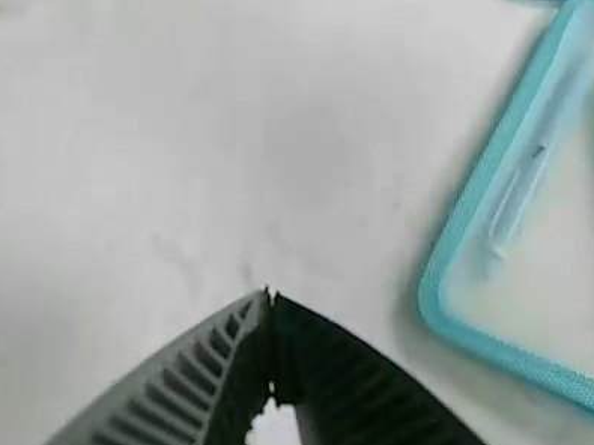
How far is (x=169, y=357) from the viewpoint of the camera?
0.113 metres

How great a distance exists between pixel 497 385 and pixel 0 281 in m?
0.223

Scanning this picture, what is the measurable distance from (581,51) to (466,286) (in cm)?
14.7

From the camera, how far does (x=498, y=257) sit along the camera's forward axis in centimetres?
30.1

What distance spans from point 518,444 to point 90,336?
18.1 centimetres

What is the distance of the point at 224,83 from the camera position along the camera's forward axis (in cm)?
35.9

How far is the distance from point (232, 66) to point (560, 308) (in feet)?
0.668

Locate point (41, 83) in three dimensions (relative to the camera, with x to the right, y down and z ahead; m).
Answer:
(-0.140, -0.076, 0.370)

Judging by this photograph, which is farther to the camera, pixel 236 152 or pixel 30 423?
pixel 236 152

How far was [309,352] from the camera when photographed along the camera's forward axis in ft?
0.387

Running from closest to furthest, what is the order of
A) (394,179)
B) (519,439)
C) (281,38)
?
1. (519,439)
2. (394,179)
3. (281,38)

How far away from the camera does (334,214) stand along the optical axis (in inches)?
12.53

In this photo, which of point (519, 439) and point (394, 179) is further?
point (394, 179)

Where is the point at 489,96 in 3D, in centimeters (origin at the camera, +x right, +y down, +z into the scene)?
(9.8, -6.4, 34.0)

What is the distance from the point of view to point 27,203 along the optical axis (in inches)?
13.23

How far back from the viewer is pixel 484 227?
0.308 metres

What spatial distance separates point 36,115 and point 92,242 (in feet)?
0.285

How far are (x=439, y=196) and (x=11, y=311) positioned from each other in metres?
0.202

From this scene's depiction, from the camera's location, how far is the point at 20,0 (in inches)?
15.75

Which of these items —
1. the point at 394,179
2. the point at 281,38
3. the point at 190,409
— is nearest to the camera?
the point at 190,409

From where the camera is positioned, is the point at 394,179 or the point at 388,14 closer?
the point at 394,179

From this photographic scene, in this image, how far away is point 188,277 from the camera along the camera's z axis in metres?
0.311

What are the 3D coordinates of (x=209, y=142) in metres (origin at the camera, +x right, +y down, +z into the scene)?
(-0.044, -0.041, 0.343)
